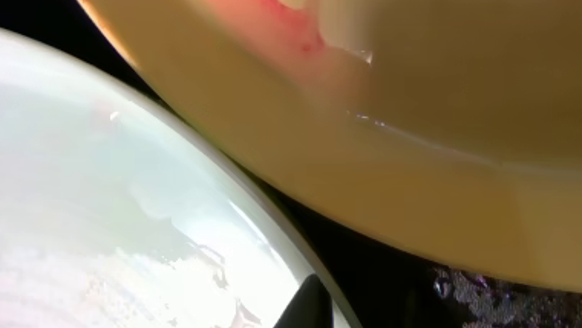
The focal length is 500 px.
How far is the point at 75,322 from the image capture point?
0.425 ft

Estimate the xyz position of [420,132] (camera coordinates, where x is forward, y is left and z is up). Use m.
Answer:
(0.094, -0.025, 0.006)

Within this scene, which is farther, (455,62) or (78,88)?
(78,88)

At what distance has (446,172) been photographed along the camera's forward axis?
0.294 ft

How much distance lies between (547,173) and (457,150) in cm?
1.7

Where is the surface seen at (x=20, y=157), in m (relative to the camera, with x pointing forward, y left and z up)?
(0.124, 0.062, 0.002)

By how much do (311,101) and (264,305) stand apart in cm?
4.7

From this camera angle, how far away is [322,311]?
83 mm

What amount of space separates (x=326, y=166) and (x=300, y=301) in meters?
0.023

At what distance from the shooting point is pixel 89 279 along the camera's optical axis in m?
0.126

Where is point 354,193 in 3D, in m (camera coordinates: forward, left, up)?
(0.087, -0.011, -0.005)

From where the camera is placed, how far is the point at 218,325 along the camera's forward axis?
118mm

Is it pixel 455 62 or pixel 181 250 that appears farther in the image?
pixel 181 250

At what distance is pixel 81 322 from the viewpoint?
129 mm

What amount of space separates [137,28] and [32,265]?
0.074 m

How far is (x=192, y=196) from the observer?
11.3 cm

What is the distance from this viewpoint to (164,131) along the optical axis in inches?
4.33

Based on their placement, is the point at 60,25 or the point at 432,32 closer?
the point at 432,32

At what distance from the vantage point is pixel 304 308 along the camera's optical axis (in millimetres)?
81

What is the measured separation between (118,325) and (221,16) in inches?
3.08

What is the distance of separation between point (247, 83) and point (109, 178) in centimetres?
4.5
